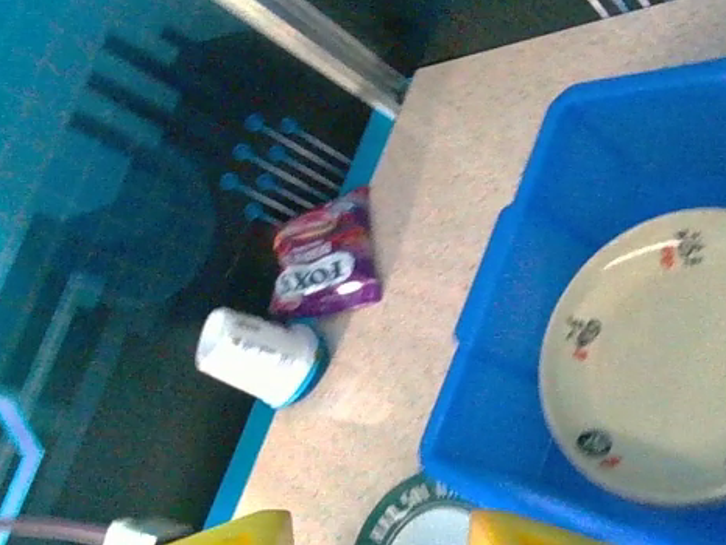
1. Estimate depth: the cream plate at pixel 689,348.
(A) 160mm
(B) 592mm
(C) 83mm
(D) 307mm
D
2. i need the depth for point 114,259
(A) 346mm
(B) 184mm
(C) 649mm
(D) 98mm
C
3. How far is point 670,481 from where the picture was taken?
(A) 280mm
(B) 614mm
A
